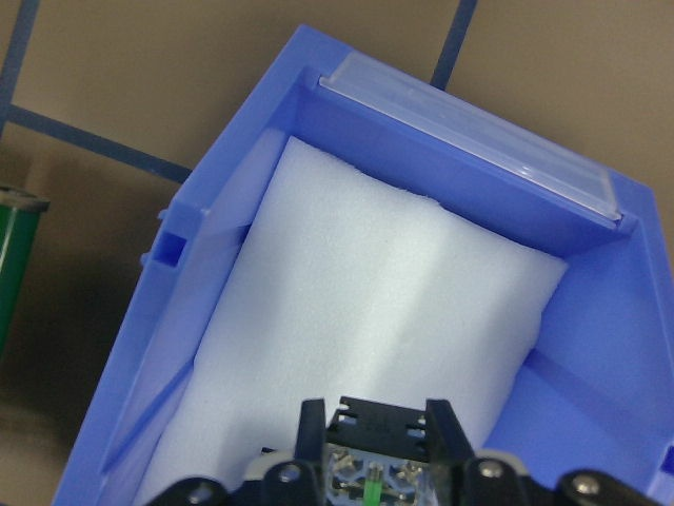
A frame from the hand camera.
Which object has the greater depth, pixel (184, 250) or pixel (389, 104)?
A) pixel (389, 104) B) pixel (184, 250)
A
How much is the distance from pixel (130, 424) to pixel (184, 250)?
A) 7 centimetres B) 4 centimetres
A
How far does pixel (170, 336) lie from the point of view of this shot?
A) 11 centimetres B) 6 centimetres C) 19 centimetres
C
